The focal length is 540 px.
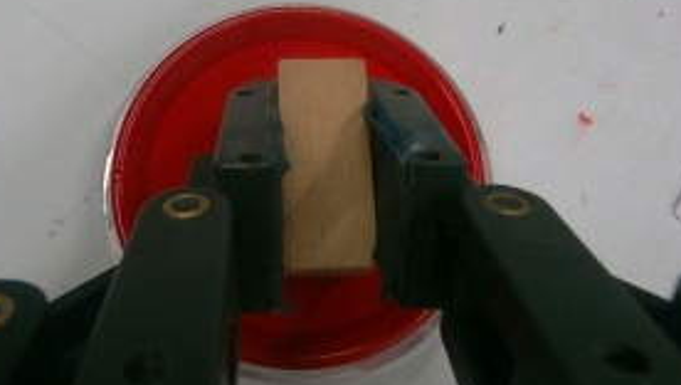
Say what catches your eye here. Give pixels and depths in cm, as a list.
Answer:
- small rectangular tan wooden block (329, 166): 9.5 cm

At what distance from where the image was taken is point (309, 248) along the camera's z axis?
9.2cm

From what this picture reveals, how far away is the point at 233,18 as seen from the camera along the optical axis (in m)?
0.110

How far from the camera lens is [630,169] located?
0.132m

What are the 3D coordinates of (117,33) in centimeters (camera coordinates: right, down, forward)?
(-5.5, -3.9, 12.4)

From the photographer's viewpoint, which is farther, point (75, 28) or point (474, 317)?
point (75, 28)

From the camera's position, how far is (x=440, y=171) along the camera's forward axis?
0.265 ft

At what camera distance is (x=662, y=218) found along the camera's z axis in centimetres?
13.0

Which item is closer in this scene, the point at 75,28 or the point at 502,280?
the point at 502,280

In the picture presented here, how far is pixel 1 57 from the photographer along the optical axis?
120 mm

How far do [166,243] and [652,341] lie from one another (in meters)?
0.055

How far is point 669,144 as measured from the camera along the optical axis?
0.442ft

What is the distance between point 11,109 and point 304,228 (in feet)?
0.261

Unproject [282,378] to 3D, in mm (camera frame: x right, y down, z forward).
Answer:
(-12, 39, 113)

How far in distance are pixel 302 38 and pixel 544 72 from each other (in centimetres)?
6.2

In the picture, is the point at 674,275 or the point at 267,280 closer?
the point at 267,280

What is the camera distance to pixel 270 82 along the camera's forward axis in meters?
0.112

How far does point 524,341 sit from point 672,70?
0.110 meters
